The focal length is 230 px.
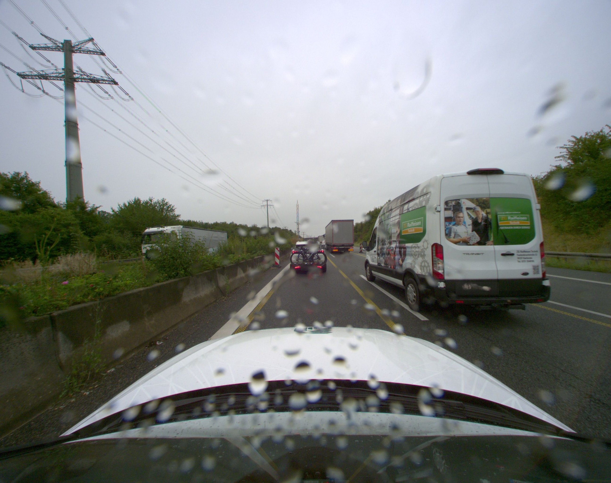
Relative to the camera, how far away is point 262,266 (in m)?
11.1

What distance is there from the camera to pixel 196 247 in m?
5.67

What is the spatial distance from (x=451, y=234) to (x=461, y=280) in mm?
755

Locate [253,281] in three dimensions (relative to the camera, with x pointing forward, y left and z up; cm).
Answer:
(881, 218, -158)

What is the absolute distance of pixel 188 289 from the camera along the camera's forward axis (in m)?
4.93

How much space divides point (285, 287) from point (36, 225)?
26.6 m

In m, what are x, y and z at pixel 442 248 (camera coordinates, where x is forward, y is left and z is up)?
(3.89, -2.26, -0.14)

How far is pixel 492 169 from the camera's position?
12.7 feet

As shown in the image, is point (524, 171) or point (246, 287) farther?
point (246, 287)

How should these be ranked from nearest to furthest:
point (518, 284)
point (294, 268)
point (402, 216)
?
point (518, 284) < point (402, 216) < point (294, 268)

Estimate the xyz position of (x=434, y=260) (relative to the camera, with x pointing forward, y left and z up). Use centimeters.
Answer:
(407, -223, -36)

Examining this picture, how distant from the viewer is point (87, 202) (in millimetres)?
31773

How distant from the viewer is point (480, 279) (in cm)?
368

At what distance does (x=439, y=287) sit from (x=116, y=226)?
150 feet

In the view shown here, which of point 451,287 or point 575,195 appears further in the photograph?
point 575,195

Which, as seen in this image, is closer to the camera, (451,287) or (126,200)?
(451,287)

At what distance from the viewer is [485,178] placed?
386cm

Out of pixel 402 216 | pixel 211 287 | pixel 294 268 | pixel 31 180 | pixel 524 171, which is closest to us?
pixel 524 171

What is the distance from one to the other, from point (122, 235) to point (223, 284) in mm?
33623

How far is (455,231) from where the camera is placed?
378 cm

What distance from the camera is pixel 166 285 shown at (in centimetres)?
423

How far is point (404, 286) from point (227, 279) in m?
4.96

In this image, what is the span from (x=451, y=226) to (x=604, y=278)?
961 centimetres
